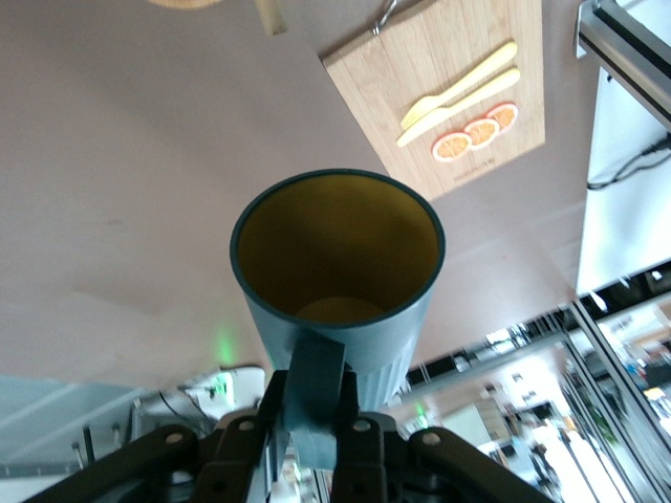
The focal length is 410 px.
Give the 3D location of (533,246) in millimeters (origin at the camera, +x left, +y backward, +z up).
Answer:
(-481, -1003, 23)

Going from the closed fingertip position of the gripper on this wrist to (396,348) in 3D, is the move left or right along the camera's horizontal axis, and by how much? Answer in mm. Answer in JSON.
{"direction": "right", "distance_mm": 32}

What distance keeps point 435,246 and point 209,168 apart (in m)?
0.44

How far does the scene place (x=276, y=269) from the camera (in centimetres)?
19.9

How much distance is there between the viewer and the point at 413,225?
17.5cm

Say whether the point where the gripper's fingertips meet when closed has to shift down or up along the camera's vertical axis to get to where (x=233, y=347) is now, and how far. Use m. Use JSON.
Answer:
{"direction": "down", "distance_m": 0.166}

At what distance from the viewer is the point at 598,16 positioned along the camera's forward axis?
475 millimetres

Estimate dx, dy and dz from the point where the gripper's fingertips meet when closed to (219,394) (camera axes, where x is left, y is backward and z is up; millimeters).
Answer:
(314, -936, -314)

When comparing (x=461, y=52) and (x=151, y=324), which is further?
(x=151, y=324)

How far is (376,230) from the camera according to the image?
194 millimetres

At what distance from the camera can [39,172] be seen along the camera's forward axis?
1.531 ft

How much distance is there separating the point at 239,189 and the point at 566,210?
2.363ft

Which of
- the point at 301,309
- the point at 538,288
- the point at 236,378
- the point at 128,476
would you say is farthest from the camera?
the point at 538,288

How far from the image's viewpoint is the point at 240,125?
490mm

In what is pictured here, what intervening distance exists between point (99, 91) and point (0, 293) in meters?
0.41

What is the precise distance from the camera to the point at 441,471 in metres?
0.10

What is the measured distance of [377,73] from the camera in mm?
463

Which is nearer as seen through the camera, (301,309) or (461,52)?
(301,309)

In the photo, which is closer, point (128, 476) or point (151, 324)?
point (128, 476)

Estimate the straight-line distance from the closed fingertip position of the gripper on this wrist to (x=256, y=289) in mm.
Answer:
59

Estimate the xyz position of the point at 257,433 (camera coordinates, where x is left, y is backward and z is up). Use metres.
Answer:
(0.023, -0.115, -0.050)

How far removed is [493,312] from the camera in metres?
1.34

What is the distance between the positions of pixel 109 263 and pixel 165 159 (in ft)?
0.77

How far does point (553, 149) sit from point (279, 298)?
0.66 meters

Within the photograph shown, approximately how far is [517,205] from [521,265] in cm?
31.2

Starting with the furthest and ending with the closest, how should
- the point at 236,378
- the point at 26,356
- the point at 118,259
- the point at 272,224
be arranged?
1. the point at 236,378
2. the point at 26,356
3. the point at 118,259
4. the point at 272,224

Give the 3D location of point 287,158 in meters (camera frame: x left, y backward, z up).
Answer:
(0.070, -0.555, 0.133)
